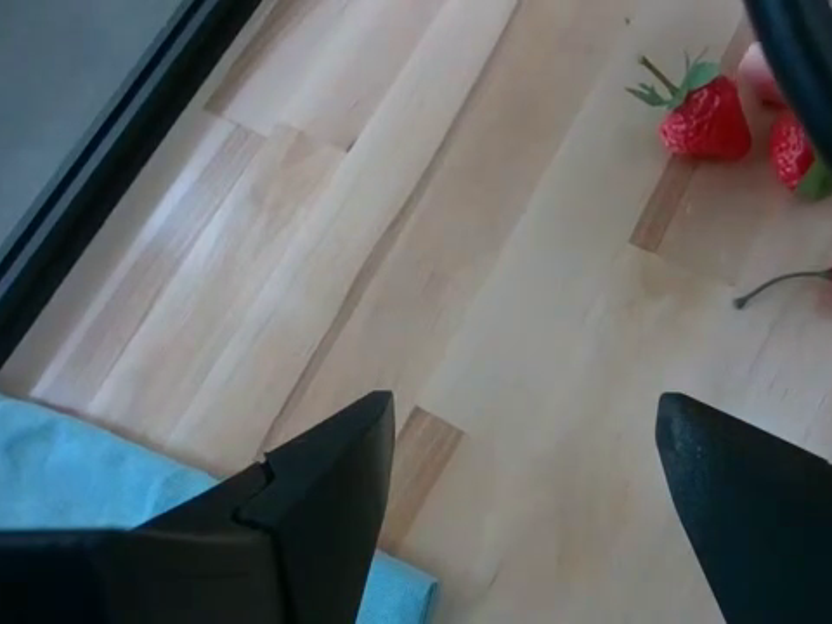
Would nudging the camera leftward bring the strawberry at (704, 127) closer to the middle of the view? no
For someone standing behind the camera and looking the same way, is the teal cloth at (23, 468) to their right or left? left
